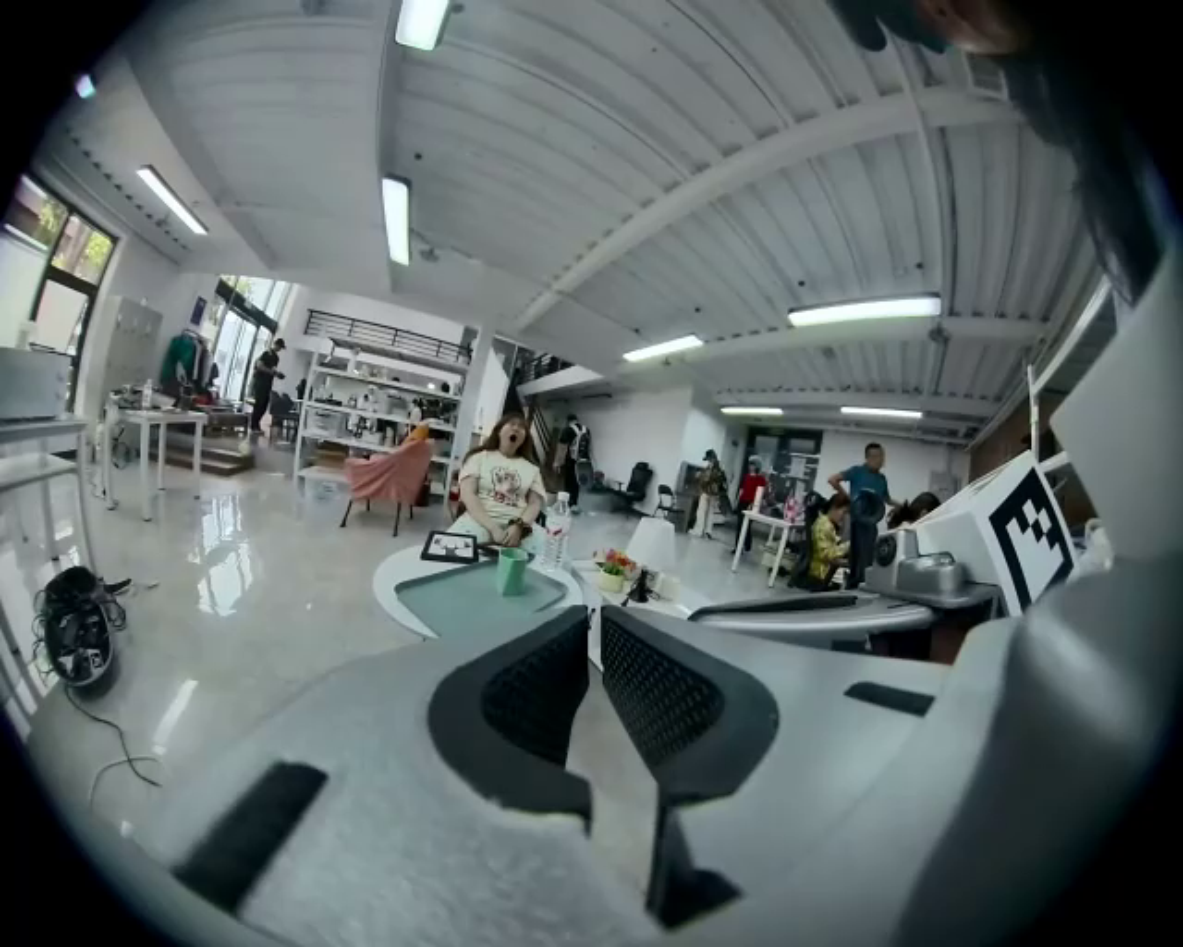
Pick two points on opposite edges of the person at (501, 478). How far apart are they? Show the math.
Actual size ≈ 42.4 cm
Opposite edges: (461, 473), (542, 483)
Size in pixels = √((542 - 461)² + (483 - 473)²) = 82 px
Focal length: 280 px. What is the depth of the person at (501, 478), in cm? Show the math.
Distance = focal length × actual size / size in pixels = 280 × 42.4 / 82 = 144.8 cm
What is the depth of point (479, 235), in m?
2.041
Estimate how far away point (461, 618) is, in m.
0.453
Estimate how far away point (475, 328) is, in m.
3.578
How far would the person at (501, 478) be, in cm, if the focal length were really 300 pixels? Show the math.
Distance = focal length × actual size / size in pixels = 300 × 42.4 / 82 = 155.1 cm
